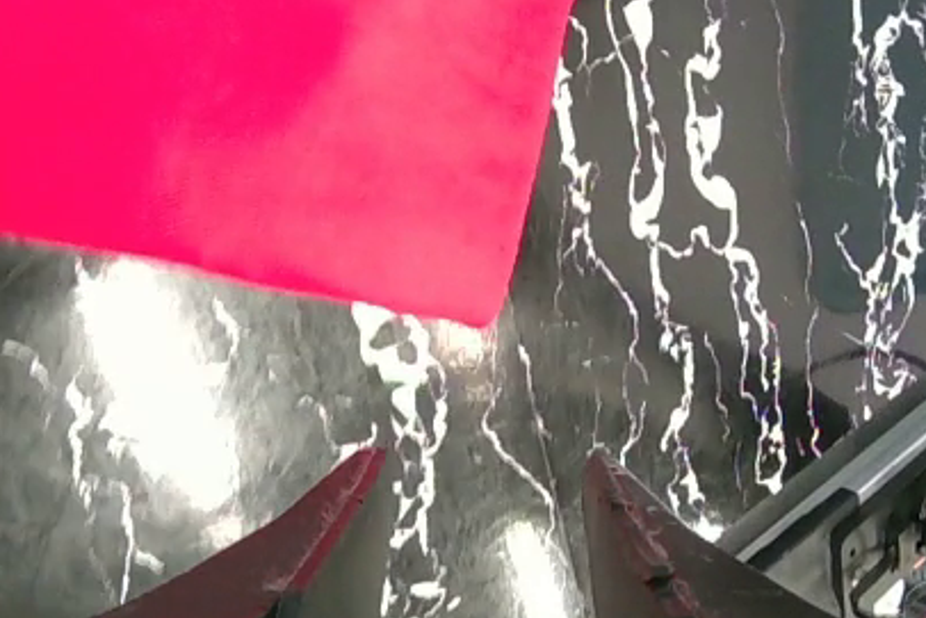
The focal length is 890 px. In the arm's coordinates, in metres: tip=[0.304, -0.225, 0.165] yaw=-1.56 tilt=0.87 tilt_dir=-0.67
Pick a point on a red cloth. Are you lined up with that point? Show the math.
Red cloth: at (249, 46)
Spot straight below the gripper: (185, 331)
Gap right in the picture ≈ 0.009 m
Gap up in the picture ≈ 0.080 m
Picture right, in the arm's axes = (cos(yaw), sin(yaw)) = (cos(-1.56), sin(-1.56)) = (0.011, -1.000)
Picture up, in the arm's axes = (-sin(yaw), cos(yaw)) = (1.000, 0.011)
Move = gap right × picture right + gap up × picture up = 0.009 × (0.011, -1.000) + 0.080 × (1.000, 0.011) = (0.080, -0.008) m
Target = tip + move = (0.304, -0.225) + (0.080, -0.008) = (0.384, -0.233) m
Length of the move = √(0.080² + (-0.008)²) = 0.080 m
Lined up (within 0.02 m)? 0.080 ≥ 0.02, so no
